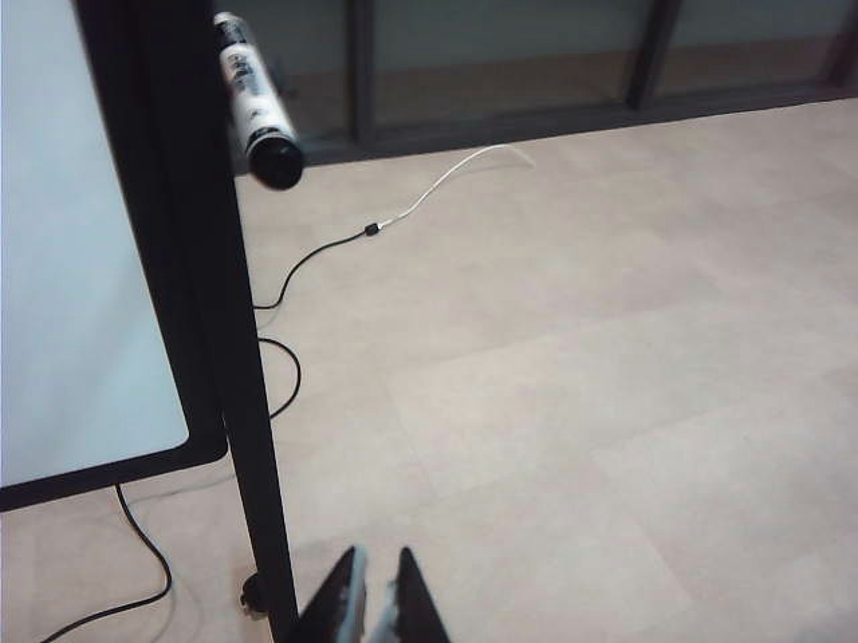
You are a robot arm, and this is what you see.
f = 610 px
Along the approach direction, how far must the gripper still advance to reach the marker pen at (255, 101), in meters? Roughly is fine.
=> 0.13
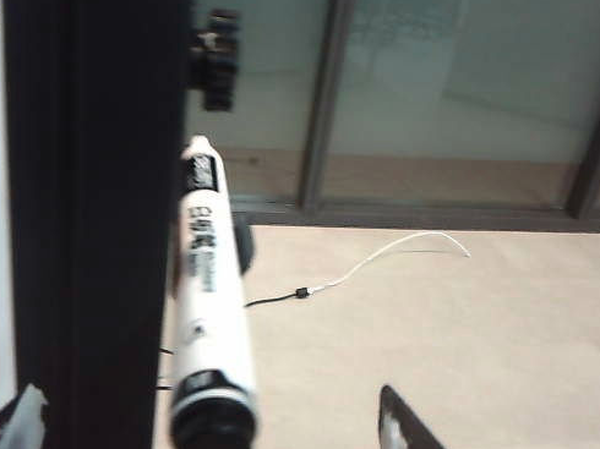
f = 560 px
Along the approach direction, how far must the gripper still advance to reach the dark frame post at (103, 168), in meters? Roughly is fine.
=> 0.03
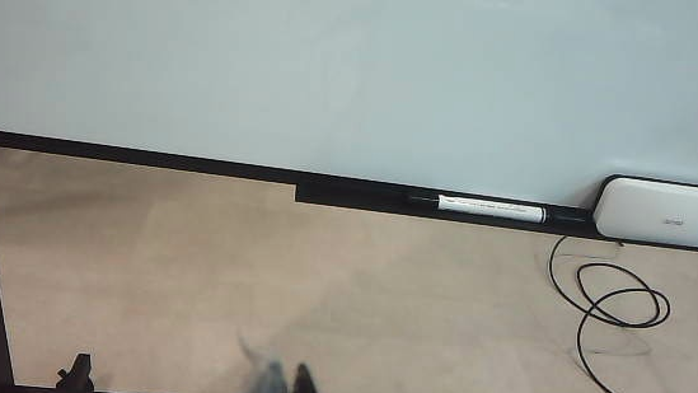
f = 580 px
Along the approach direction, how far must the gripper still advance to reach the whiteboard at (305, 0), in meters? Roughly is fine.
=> 0.42
